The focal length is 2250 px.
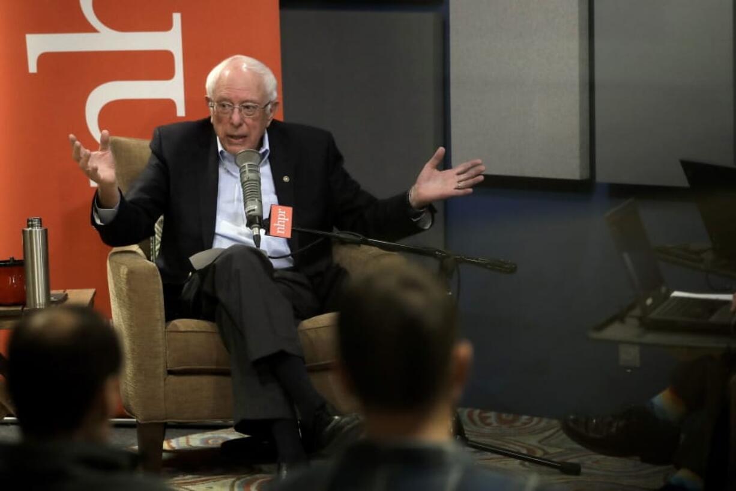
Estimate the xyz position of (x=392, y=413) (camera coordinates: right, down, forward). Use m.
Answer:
(0.03, 0.18, 2.36)

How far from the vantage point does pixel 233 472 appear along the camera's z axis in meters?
6.80

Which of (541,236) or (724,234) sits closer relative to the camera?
(724,234)

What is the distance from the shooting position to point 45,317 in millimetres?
2382

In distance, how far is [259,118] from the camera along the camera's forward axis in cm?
713

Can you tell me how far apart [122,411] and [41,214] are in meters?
0.77

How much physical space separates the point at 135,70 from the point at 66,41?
0.26 metres

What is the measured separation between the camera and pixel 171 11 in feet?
25.9

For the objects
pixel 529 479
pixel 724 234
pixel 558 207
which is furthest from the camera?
pixel 558 207

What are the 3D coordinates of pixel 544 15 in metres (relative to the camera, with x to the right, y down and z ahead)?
(0.57, -0.75, 7.32)

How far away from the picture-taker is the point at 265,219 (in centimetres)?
693

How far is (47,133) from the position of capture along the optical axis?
7.91 meters

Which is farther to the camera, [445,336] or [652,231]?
[652,231]

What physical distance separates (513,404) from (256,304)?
197 cm

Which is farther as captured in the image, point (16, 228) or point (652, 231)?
point (16, 228)

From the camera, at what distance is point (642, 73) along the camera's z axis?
6770mm

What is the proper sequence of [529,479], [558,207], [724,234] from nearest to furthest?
[529,479] → [724,234] → [558,207]

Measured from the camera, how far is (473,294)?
26.4 ft

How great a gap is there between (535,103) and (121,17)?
1.53m

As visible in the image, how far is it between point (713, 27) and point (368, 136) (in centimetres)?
202

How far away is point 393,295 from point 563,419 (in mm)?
5329

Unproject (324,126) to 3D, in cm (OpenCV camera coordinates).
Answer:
(-16, -44, 826)

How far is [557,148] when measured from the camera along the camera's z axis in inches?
289
